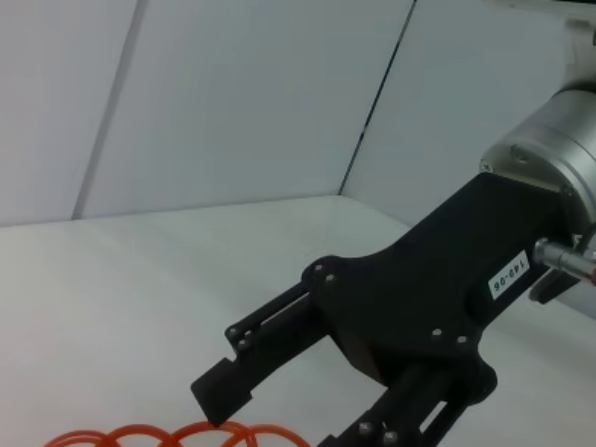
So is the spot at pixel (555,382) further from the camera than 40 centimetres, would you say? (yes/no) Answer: yes
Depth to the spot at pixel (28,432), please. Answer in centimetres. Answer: 40.9 centimetres
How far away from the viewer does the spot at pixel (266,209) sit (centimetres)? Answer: 83.3 centimetres
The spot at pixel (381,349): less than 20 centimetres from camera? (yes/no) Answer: no
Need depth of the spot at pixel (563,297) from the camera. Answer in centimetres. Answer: 89.0 centimetres
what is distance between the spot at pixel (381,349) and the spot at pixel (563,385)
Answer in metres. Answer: 0.432 metres
